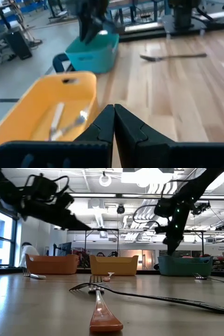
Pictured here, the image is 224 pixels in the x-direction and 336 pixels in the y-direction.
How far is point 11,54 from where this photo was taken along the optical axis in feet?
10.88

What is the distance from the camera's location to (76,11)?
0.32 m

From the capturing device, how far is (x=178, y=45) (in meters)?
0.51

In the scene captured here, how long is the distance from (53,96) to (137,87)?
0.683 ft

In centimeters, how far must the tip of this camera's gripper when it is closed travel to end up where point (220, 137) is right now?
22.6

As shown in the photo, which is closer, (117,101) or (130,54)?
(117,101)

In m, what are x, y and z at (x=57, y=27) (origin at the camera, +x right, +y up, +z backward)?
(-1.705, 1.774, -4.620)

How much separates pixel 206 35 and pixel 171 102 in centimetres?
34.3

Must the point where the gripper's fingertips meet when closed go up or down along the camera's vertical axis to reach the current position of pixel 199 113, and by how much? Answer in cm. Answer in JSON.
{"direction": "down", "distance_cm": 3.5}

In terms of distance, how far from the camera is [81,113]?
332mm

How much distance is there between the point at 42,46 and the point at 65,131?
3.74 metres

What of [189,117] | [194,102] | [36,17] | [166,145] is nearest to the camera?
[166,145]

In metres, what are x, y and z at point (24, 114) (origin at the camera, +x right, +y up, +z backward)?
(-0.174, -0.061, -0.288)

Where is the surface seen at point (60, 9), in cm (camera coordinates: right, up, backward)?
(-188.5, 275.8, -543.7)

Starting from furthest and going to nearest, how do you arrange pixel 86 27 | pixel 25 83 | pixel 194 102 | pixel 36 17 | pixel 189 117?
pixel 36 17 → pixel 25 83 → pixel 86 27 → pixel 194 102 → pixel 189 117

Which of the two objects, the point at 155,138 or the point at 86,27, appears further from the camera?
the point at 86,27

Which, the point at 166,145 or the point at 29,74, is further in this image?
the point at 29,74

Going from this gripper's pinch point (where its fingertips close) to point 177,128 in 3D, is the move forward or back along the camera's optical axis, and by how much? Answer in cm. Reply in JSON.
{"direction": "forward", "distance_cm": 16.2}

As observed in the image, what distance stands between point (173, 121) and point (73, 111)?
209 mm

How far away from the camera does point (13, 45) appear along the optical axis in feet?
9.79

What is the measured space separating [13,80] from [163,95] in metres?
2.80

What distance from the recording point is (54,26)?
15.545ft

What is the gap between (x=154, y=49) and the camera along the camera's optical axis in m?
0.51

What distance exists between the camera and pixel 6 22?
3425 millimetres

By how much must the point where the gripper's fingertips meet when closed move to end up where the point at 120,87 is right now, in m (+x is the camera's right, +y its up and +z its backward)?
(0.018, 0.011, -0.280)

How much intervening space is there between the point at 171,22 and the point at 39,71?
8.134ft

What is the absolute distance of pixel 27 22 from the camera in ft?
17.12
